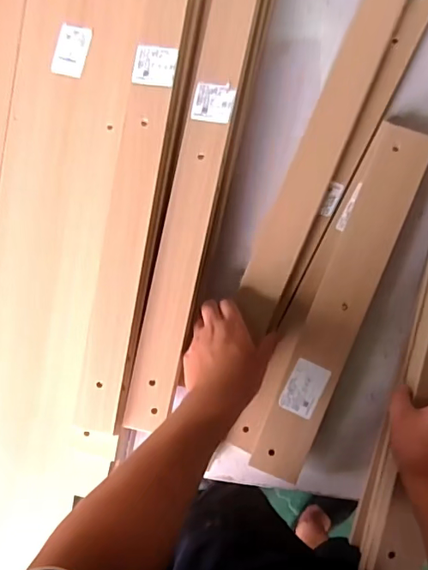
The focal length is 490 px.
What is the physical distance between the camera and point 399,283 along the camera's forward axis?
1.936 feet

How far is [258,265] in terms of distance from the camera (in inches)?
22.90

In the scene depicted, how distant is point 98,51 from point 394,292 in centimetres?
46.6

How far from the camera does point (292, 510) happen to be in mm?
1158

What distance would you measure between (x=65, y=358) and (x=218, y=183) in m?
0.276

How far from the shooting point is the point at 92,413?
1.709 ft

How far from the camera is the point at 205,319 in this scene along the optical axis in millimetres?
548

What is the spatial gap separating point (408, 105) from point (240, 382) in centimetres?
39.9

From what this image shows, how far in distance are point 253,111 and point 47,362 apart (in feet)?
1.292

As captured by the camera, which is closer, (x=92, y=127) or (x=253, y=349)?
(x=253, y=349)

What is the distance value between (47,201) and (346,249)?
369 millimetres

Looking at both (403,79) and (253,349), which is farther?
(403,79)

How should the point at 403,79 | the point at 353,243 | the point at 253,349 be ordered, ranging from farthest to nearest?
1. the point at 403,79
2. the point at 353,243
3. the point at 253,349

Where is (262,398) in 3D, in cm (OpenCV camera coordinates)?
(5.6, 13.5, 55.6)

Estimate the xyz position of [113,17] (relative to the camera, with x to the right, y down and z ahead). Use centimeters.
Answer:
(-11.9, -30.3, 69.2)

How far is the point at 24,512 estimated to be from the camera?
1.862 ft

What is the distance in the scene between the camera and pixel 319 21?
2.230 ft

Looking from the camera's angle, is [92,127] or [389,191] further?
[92,127]

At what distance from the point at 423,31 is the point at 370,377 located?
0.396 metres

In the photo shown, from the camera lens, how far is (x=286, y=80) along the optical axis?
665 millimetres

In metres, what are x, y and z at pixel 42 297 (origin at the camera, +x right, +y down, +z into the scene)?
(-0.214, 0.023, 0.633)

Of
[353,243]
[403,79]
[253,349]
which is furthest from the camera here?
[403,79]

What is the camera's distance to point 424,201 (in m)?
0.604
